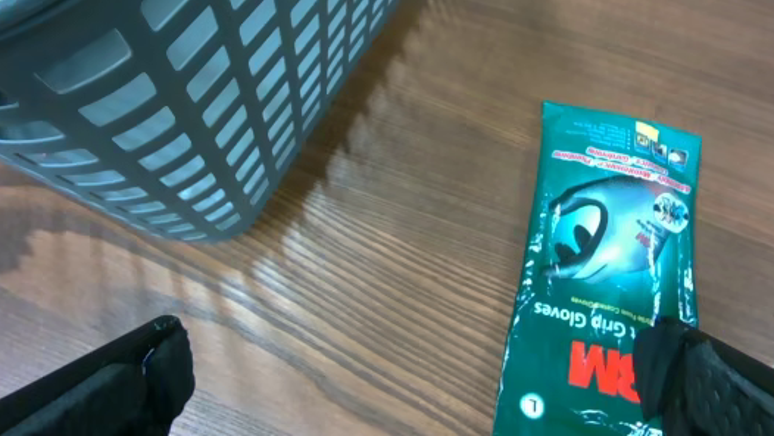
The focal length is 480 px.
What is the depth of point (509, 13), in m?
0.487
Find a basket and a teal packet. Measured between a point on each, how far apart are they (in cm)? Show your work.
Basket: pixel (146, 80), depth ~ 16.9 cm
Teal packet: pixel (606, 274), depth ~ 35.3 cm
Difference in the image plane ~ 26.0 cm
Depth difference = 35.3 - 16.9 = 18.4 cm
Distance = sqrt(difference in the image plane**2 + depth difference**2) = sqrt(26.0**2 + 18.4**2) = 31.9 cm
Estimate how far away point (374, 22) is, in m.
0.398
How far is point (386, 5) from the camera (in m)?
0.404
